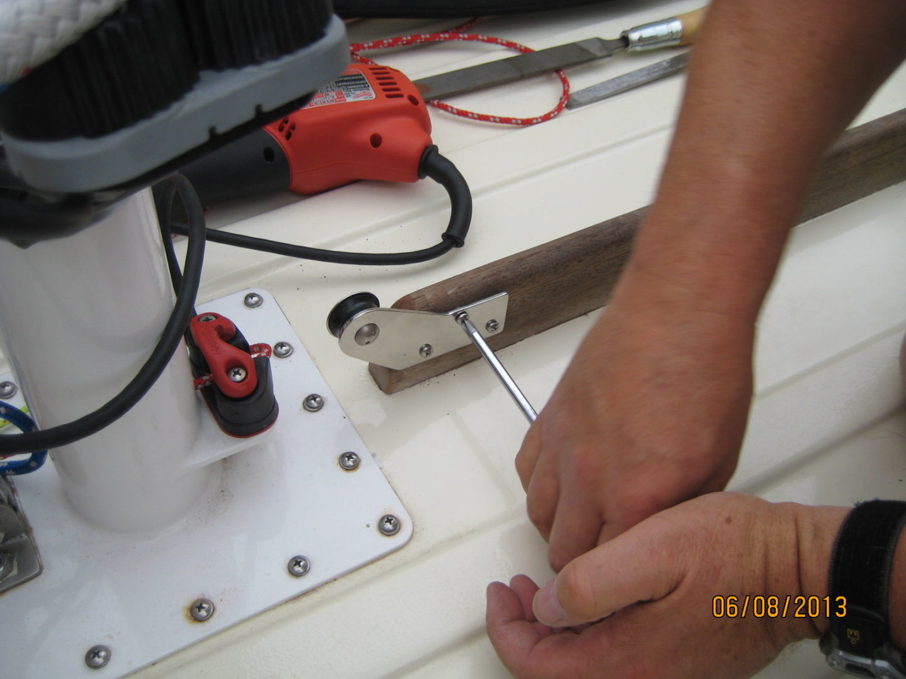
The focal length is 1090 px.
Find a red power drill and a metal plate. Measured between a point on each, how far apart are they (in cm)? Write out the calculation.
Red power drill: at (326, 141), depth ≈ 80.7 cm
Metal plate: at (419, 332), depth ≈ 68.5 cm
Gap in the image plane ≈ 16.0 cm
Depth gap = 80.7 - 68.5 = 12.2 cm
Straight-line distance = √(gap in the image plane² + depth gap²) = √(16.0² + 12.2²) = 20.1 cm
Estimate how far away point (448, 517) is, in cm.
65.8
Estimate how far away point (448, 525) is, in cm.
65.5
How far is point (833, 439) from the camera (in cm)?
70.6
